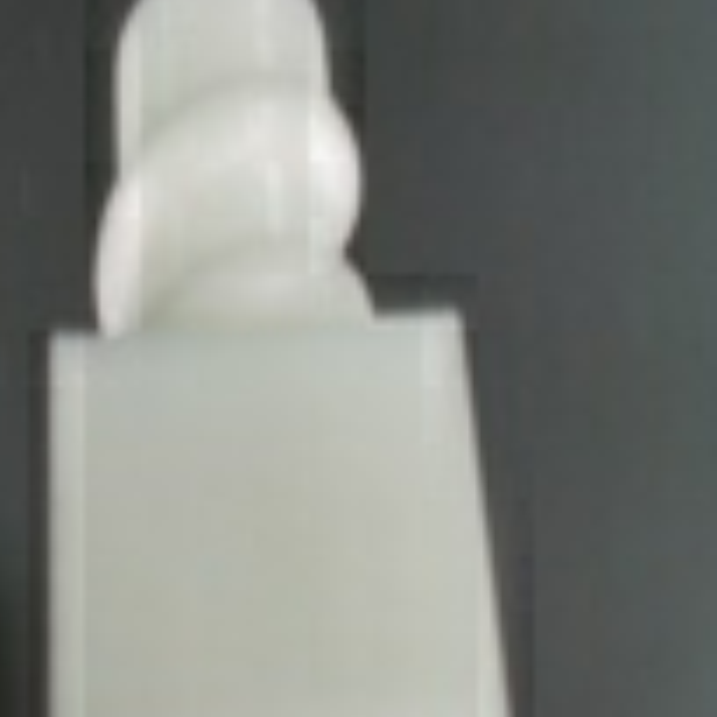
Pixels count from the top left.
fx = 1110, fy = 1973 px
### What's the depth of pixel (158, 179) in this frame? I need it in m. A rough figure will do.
Around 0.08 meters.

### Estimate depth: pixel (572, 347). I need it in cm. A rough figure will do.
It's 17 centimeters away.

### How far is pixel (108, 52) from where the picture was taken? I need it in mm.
154 millimeters, roughly.

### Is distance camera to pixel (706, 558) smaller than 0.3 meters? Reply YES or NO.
YES

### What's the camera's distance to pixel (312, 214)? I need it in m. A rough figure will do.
Somewhere near 0.09 meters.

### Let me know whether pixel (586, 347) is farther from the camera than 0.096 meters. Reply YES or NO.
YES

